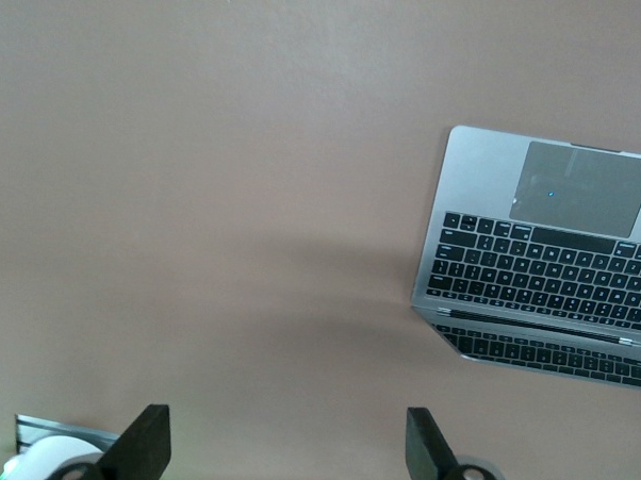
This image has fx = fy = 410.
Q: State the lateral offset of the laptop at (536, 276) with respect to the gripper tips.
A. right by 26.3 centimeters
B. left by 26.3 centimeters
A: A. right by 26.3 centimeters
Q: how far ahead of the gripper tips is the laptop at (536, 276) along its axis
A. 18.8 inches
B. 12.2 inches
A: B. 12.2 inches
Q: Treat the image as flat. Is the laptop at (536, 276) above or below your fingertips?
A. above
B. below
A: A. above
